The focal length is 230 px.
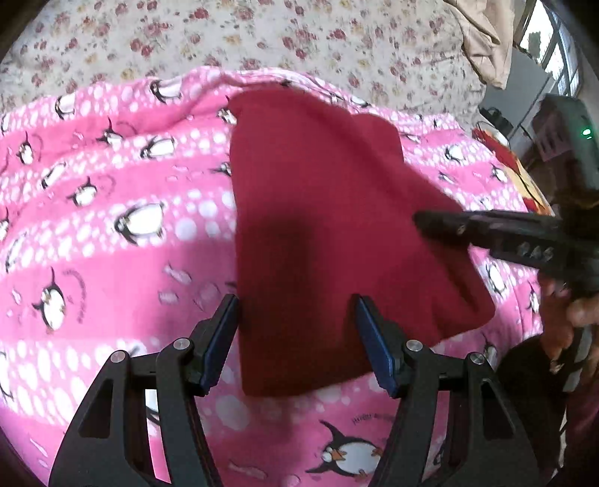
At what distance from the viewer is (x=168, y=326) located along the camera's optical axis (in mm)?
125

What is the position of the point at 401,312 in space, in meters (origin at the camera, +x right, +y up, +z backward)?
(0.064, -0.040, -0.127)

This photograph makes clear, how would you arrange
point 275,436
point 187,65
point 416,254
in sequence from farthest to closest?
point 187,65 → point 416,254 → point 275,436

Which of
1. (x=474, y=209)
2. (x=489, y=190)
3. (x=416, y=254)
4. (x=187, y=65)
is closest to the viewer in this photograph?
(x=416, y=254)

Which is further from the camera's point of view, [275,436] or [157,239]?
[157,239]

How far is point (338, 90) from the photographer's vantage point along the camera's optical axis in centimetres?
32.1

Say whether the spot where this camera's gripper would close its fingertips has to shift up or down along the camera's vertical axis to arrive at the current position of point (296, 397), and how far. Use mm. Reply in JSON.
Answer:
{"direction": "down", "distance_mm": 57}

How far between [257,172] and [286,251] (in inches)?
2.47

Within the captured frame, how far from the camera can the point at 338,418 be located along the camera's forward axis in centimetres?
11.5

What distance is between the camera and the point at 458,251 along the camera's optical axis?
0.466 ft

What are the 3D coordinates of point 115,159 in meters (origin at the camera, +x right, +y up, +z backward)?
(-0.243, 0.116, -0.224)

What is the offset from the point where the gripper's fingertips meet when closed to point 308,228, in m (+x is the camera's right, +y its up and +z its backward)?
(0.008, 0.045, -0.008)

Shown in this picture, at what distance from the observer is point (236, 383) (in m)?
0.116

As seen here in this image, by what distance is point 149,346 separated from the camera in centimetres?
11.4

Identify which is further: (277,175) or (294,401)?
(277,175)

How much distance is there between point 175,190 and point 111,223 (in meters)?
0.072

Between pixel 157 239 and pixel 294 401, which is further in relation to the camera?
pixel 157 239

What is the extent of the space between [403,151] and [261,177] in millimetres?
361

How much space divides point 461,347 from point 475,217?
0.422ft

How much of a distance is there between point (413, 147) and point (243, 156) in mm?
392

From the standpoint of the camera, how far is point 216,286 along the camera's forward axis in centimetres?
15.1

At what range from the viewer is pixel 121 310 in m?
0.121

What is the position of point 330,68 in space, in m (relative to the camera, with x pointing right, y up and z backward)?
(0.062, 0.323, -0.327)

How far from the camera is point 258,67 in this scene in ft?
0.939

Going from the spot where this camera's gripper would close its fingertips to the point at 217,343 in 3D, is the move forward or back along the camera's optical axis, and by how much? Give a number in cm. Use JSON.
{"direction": "back", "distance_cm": 4.9}

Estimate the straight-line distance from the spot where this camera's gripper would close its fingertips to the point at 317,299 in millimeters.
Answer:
15

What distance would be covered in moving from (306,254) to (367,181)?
0.249ft
